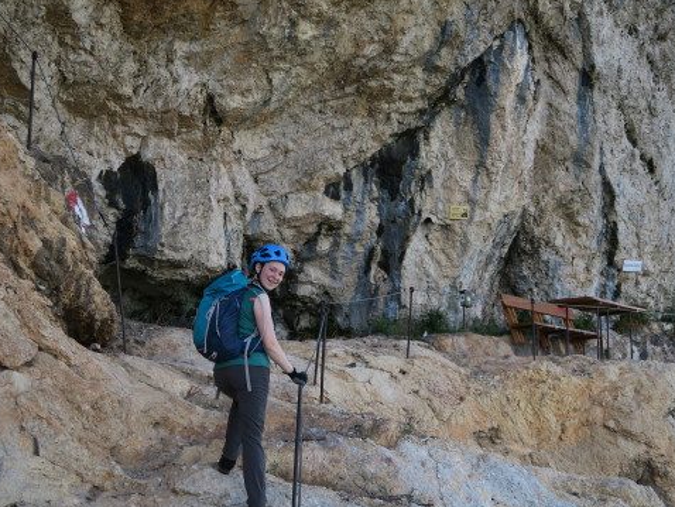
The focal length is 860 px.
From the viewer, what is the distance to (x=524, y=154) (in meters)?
14.2

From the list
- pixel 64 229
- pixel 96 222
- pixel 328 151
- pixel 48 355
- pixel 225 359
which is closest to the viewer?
pixel 225 359

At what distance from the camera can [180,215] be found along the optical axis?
11834mm

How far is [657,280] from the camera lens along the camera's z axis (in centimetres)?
1604

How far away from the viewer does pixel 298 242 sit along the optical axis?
13617mm

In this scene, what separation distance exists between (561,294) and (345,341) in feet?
17.0

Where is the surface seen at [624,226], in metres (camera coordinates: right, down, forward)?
(5.16, -0.48, 15.43)

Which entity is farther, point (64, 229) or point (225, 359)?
point (64, 229)

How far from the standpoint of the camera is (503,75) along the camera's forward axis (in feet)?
44.1

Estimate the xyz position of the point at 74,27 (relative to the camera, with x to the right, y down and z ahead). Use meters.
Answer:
(-3.14, -2.70, 10.40)

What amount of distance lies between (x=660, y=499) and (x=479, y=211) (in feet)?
22.5

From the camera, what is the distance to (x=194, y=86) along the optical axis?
1171cm

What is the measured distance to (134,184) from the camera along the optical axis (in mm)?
11568

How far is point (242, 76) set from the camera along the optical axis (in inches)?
473

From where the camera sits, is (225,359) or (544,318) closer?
(225,359)

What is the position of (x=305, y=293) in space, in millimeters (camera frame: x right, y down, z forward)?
(-509, 636, 13878)

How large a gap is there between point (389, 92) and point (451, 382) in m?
5.25

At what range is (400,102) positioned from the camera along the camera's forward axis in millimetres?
13207

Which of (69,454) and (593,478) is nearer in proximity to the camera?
(69,454)

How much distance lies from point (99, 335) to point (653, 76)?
37.8 feet

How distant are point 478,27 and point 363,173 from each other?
110 inches

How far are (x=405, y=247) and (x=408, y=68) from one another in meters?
2.85

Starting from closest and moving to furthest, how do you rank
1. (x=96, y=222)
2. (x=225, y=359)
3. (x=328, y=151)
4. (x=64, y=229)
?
1. (x=225, y=359)
2. (x=64, y=229)
3. (x=96, y=222)
4. (x=328, y=151)
